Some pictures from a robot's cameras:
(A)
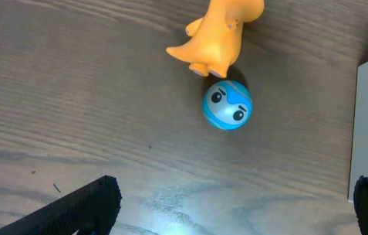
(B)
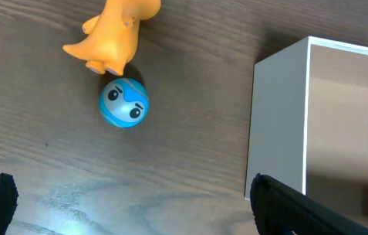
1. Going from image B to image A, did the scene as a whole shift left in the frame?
no
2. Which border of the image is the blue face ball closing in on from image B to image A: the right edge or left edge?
right edge
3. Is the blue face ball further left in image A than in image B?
no
